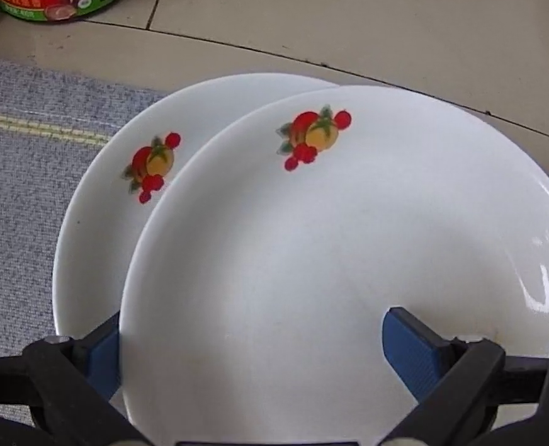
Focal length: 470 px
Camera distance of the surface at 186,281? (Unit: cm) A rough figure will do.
14 cm
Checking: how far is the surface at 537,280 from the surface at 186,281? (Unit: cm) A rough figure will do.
14 cm
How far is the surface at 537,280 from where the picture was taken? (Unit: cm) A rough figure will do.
17 cm
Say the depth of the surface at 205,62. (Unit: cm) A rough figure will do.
24 cm
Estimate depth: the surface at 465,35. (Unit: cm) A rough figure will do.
30 cm
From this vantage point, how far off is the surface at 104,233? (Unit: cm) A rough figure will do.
17 cm
